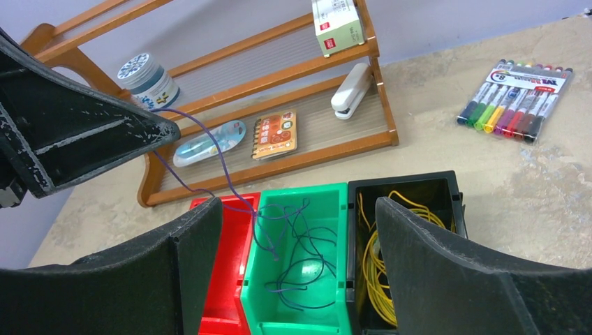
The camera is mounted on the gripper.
the notebook or the black bin located at (430,188) closer to fingers
Answer:
Go with the black bin.
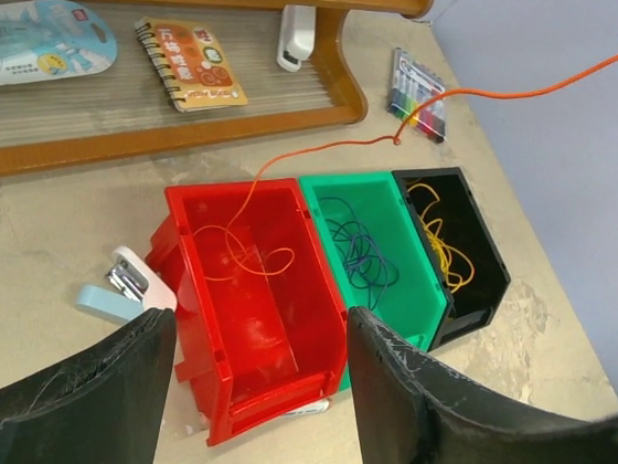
the red bin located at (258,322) or the notebook located at (181,44) closer to fingers
Answer:
Go with the red bin.
